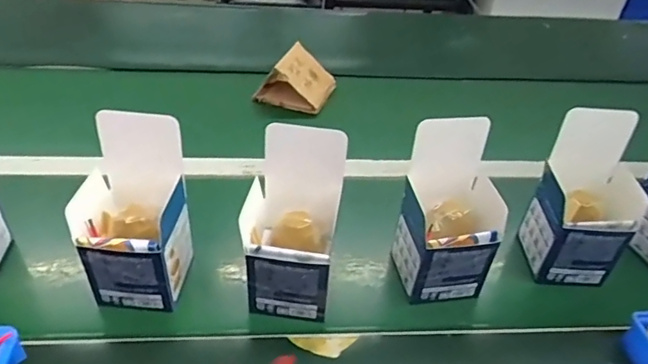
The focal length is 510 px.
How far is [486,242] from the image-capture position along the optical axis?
506mm

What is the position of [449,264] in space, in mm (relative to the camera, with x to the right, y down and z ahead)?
(128, 85, 516)

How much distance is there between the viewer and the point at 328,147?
469mm

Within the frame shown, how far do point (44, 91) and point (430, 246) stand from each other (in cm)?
78.9

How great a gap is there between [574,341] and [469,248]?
0.477 feet

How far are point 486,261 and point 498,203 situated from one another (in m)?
0.063

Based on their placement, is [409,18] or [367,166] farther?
[409,18]

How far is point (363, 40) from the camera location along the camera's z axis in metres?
1.423

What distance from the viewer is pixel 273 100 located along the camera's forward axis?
851 mm

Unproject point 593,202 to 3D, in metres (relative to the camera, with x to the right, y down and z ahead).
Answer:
(0.291, 0.022, 0.546)

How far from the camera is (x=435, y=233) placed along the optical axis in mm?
529

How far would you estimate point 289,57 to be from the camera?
0.832m

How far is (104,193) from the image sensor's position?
526 millimetres

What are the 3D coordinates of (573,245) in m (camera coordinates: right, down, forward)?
(0.265, 0.068, 0.537)

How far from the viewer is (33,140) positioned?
0.962 metres

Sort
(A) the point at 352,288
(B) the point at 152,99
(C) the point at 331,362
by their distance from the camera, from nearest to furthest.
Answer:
(C) the point at 331,362, (A) the point at 352,288, (B) the point at 152,99

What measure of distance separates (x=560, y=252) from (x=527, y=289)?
0.204 feet

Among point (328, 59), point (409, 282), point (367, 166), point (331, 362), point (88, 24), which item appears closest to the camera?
point (331, 362)

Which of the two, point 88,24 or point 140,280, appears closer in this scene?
point 140,280

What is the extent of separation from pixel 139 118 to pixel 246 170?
0.244 meters

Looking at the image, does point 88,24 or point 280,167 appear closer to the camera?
point 280,167

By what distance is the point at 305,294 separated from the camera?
0.497 meters

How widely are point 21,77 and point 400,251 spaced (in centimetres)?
77.4
